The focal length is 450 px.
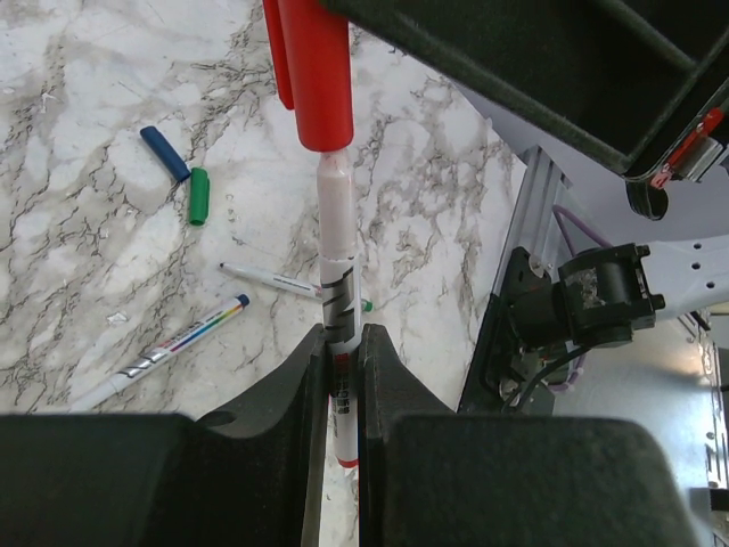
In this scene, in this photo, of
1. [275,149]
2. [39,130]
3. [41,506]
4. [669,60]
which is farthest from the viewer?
[275,149]

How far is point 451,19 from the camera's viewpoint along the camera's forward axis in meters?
0.075

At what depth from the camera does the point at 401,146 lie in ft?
1.589

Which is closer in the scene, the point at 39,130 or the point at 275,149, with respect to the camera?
the point at 39,130

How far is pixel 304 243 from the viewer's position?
14.52 inches

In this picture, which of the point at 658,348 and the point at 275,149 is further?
the point at 658,348

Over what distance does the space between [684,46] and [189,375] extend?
285 millimetres

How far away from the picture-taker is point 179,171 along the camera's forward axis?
0.314m

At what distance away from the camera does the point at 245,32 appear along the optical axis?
401 mm

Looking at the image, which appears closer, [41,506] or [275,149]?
[41,506]

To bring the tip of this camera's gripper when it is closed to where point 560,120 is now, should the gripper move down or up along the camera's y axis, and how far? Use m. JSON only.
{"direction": "up", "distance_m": 0.051}

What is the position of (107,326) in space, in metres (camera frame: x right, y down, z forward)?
(-0.156, 0.028, 0.265)

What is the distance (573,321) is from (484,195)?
207 mm

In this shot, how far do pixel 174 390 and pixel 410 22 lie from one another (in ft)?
0.868

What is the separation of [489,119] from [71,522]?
2.179ft

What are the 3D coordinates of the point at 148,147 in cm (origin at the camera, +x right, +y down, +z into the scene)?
(-15.6, -9.3, 31.4)

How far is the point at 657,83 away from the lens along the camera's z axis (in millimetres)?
93

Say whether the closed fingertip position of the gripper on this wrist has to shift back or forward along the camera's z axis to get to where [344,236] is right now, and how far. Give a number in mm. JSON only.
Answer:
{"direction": "back", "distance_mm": 49}

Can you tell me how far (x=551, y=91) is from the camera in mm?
88

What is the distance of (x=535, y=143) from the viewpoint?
0.665m

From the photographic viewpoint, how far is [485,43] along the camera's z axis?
3.12 inches

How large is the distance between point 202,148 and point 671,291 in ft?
1.296

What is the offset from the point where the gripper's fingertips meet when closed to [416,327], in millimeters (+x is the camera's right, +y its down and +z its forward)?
(51, 26, 266)

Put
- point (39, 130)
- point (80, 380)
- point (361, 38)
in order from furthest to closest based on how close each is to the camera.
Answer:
point (361, 38)
point (39, 130)
point (80, 380)

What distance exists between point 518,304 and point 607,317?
109 mm

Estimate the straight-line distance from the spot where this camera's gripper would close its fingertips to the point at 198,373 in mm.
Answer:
177

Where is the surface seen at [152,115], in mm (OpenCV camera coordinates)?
(-158, -119, 323)
